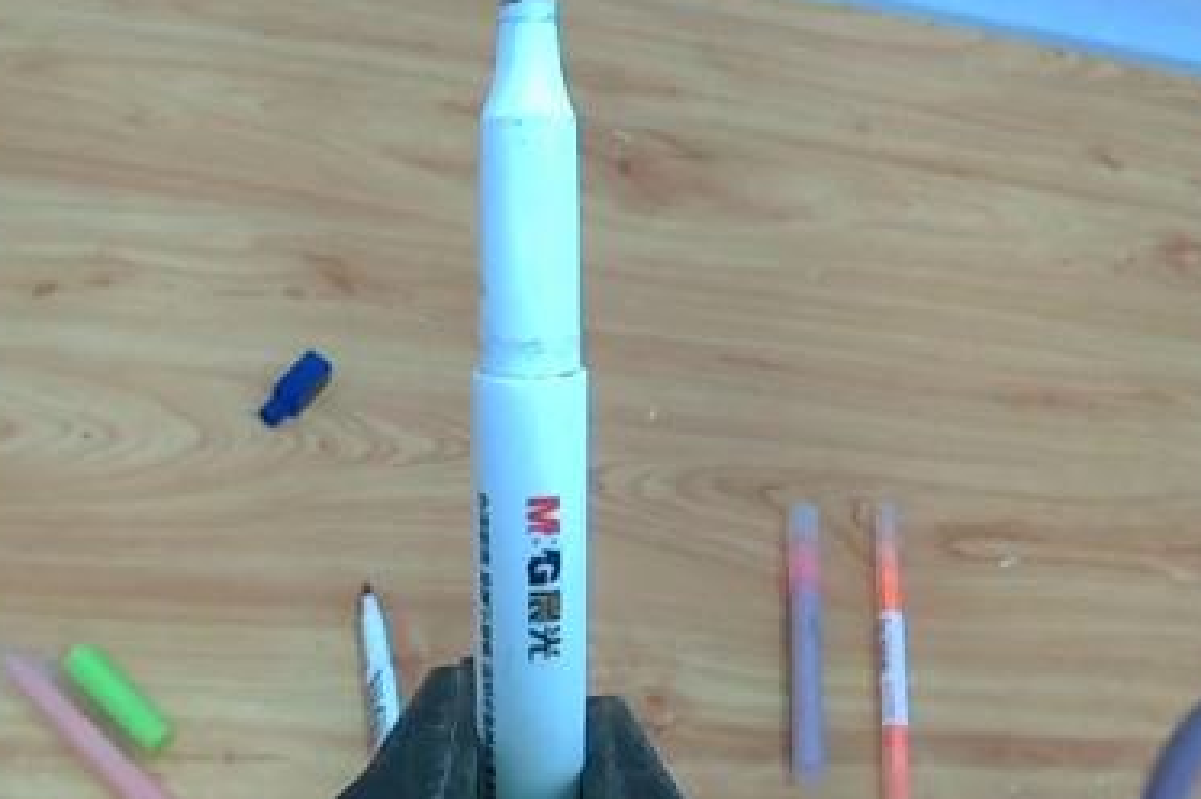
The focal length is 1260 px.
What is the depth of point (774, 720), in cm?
47.4
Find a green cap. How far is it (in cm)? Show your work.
Position in the image: (94, 678)
Endpoints: (70, 651), (163, 745)
Size in the image = √((163 − 70)² + (745 − 651)²) = 132 px
Actual size ≈ 4.4 cm
Depth = focal length × actual size / size in the image = 1260 × 4.4 / 132 = 42.0 cm
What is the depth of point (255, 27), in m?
0.58
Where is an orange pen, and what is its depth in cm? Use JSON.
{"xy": [883, 523], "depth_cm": 52.7}
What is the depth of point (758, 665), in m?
0.48
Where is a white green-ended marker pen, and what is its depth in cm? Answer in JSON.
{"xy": [532, 372], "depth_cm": 10.3}
